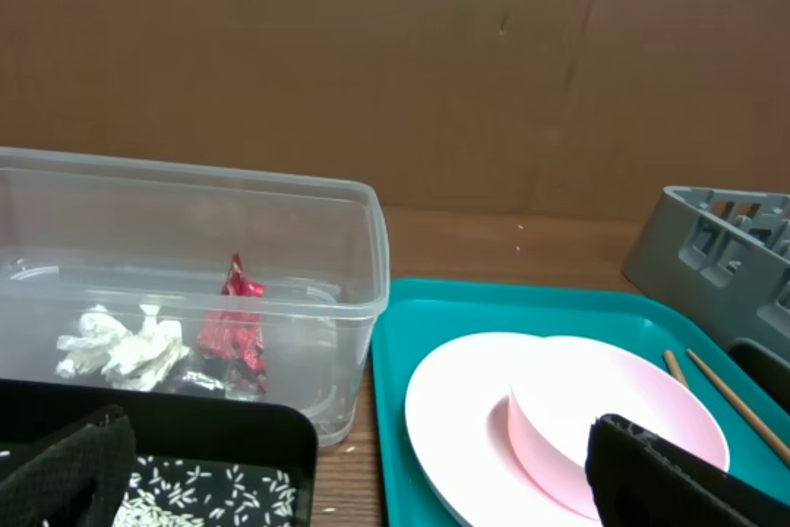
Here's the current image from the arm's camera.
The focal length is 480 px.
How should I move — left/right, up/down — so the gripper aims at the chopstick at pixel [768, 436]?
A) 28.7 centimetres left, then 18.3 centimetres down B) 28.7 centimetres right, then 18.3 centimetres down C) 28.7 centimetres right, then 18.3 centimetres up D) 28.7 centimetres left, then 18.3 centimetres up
B)
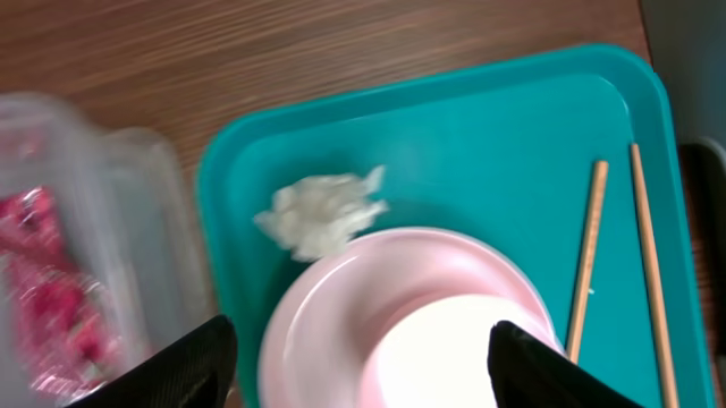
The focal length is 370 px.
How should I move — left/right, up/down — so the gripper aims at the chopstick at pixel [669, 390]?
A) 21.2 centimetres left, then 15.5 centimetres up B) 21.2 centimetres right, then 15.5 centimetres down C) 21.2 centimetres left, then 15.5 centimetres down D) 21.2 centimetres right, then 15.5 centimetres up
B)
